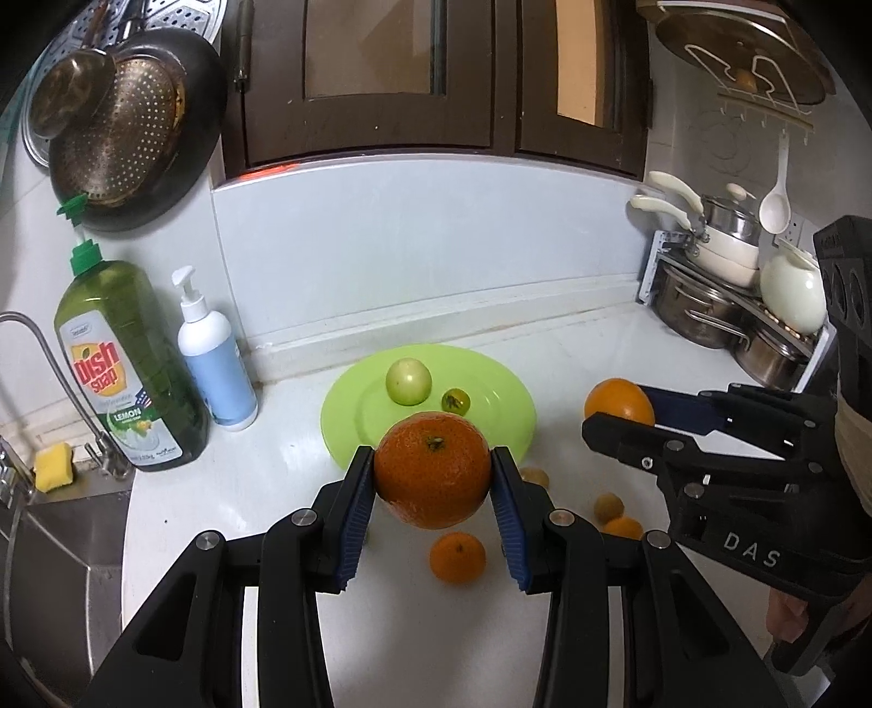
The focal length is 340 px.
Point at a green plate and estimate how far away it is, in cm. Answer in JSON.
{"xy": [358, 412], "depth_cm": 35.1}
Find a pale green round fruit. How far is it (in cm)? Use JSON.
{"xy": [407, 382], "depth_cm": 34.9}
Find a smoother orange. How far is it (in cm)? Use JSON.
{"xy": [616, 396], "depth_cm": 13.7}
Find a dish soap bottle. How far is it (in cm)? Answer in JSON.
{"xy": [207, 345], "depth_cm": 26.5}
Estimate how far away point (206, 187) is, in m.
0.252
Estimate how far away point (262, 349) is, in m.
0.385
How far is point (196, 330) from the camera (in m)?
0.260
